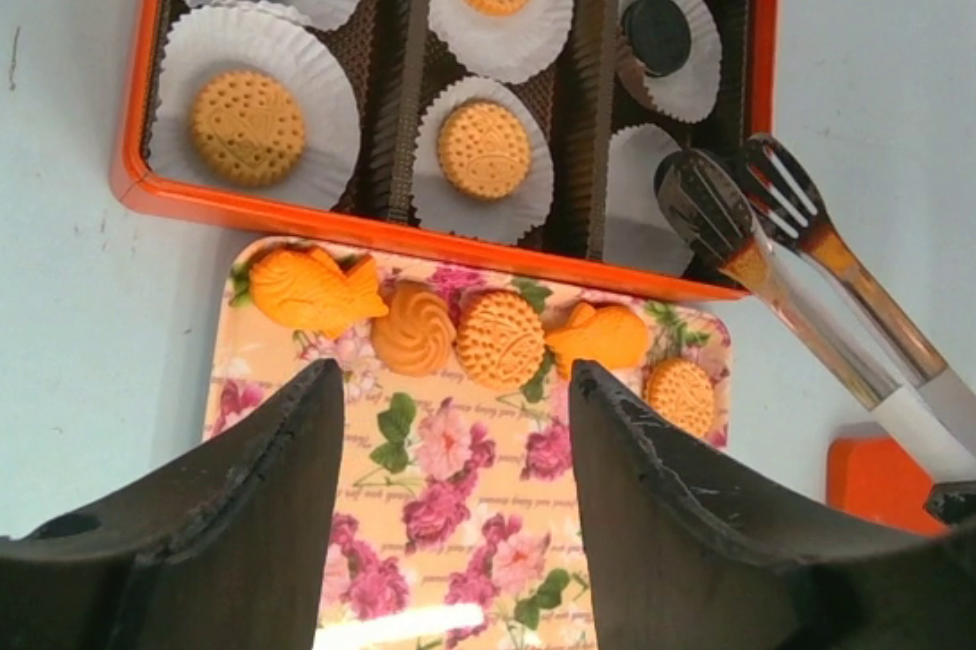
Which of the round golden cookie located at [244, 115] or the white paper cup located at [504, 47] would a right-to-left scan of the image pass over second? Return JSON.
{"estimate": "the round golden cookie"}
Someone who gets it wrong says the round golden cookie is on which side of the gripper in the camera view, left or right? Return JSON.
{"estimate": "right"}
